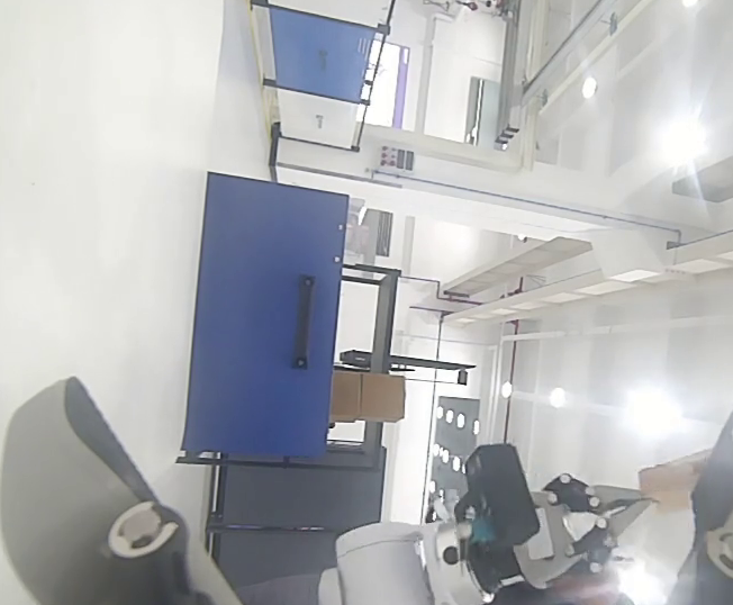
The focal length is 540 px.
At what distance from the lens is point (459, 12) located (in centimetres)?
675.2

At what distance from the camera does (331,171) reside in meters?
6.338

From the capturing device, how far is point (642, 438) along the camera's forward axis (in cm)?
610.5

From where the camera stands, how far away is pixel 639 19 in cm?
544.5

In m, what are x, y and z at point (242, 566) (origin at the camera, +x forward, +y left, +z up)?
(4.167, 0.998, -2.068)

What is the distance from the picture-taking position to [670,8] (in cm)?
506.9

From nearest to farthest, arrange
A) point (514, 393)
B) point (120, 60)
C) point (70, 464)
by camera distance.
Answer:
point (70, 464), point (120, 60), point (514, 393)

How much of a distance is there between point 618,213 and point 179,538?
7016mm

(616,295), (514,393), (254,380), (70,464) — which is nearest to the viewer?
(70,464)

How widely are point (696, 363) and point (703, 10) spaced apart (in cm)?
361.5

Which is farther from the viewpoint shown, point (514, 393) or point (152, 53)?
point (514, 393)

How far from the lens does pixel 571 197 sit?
630.3 centimetres

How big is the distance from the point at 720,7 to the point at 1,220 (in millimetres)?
6008

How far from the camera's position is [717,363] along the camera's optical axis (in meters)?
5.589

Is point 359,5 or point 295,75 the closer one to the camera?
point 359,5

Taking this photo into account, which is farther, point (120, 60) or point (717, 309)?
point (717, 309)

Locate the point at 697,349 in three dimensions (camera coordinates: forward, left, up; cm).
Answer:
(587.2, -390.6, -50.4)

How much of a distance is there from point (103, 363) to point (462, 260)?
788.0 cm

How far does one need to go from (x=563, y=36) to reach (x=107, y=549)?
7075mm

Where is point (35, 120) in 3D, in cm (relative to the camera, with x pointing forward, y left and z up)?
(30.3, 16.4, 8.9)

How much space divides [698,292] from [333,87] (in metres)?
4.672

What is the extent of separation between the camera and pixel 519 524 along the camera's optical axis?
1.253ft

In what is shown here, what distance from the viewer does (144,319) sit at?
0.522m
